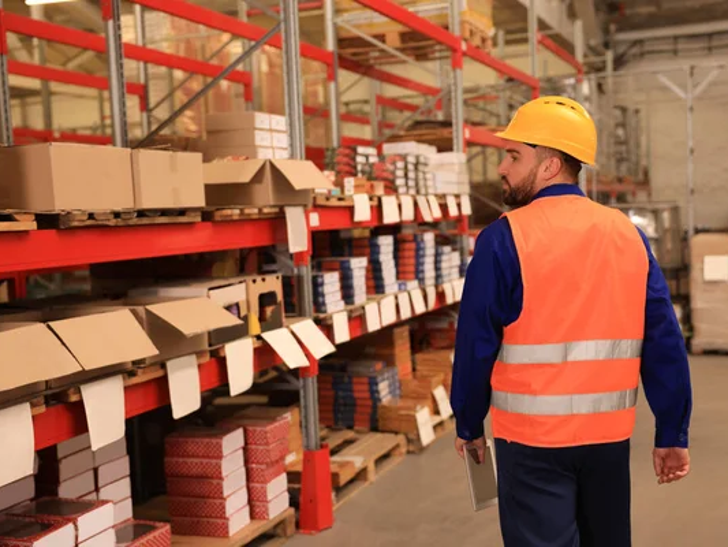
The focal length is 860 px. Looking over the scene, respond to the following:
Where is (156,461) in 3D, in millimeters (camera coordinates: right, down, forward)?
(-1311, 1187, 5484)

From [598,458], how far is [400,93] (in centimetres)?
1556

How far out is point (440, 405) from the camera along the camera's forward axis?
23.0ft

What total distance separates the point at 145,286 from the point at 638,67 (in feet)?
47.6

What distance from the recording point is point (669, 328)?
297 cm

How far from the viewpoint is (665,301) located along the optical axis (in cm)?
298

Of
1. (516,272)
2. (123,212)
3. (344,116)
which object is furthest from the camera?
(344,116)

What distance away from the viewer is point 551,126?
9.64 ft

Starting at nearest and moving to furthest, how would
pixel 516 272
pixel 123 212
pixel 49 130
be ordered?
pixel 516 272 < pixel 123 212 < pixel 49 130

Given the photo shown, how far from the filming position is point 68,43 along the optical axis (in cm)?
750

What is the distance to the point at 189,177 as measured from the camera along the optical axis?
151 inches

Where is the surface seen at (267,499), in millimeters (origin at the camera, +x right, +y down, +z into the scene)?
(-522, 1217, 4660)

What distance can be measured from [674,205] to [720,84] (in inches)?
237

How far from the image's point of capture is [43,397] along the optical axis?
313 cm

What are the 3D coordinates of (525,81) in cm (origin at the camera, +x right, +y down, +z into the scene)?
(170, -203, 910)

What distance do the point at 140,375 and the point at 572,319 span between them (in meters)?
1.79

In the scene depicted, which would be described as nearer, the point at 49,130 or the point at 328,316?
the point at 328,316

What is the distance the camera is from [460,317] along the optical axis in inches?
113

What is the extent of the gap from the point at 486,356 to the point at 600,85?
15.1 meters

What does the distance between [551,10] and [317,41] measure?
11.8 feet

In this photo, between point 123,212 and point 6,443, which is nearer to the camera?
point 6,443

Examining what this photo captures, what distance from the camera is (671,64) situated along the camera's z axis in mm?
16526
